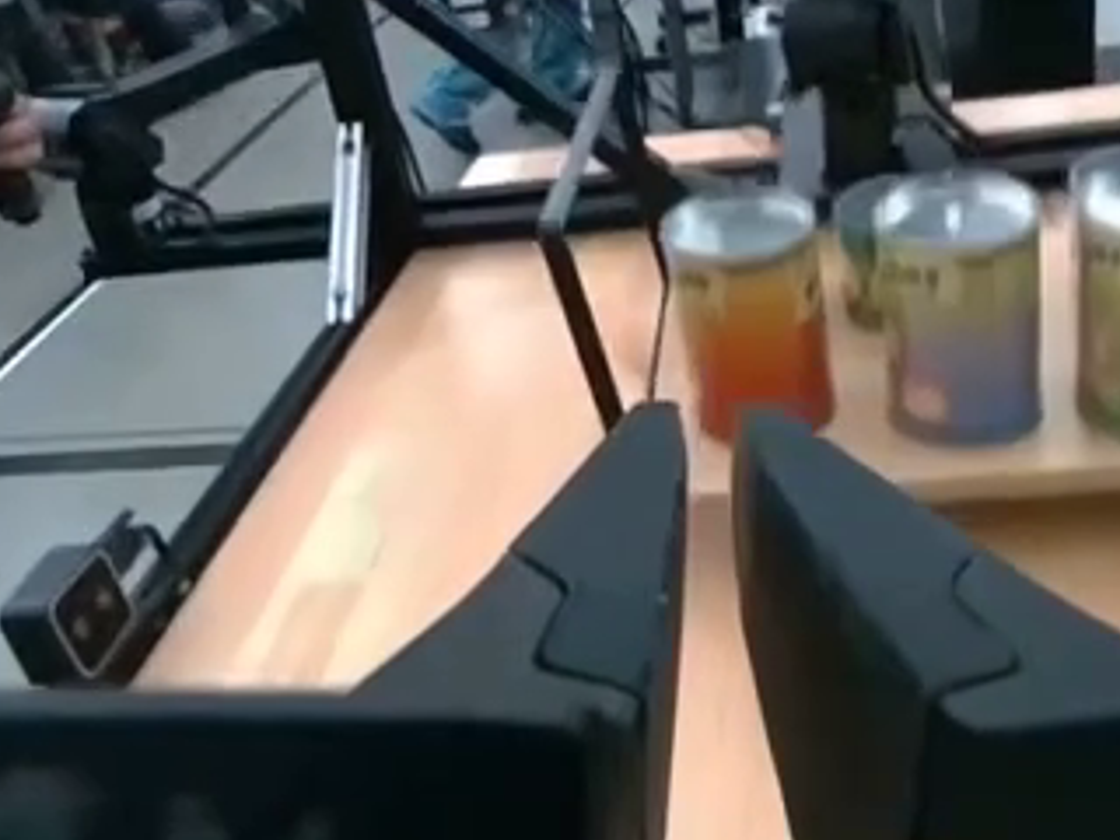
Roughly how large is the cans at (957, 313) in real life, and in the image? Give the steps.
Real size ≈ 11.5 cm
Opposite edges: (957, 173), (957, 442)
Apparent size = 442 - 173 = 269 px
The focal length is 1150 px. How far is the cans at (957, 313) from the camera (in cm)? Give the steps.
Depth = focal length × real size / apparent size = 1150 × 11.5 / 269 = 49.2 cm
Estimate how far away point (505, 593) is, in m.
0.07
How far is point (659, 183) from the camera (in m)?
0.83
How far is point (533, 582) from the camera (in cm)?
6.7
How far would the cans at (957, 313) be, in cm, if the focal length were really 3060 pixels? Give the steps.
Depth = focal length × real size / apparent size = 3060 × 11.5 / 269 = 130.8 cm
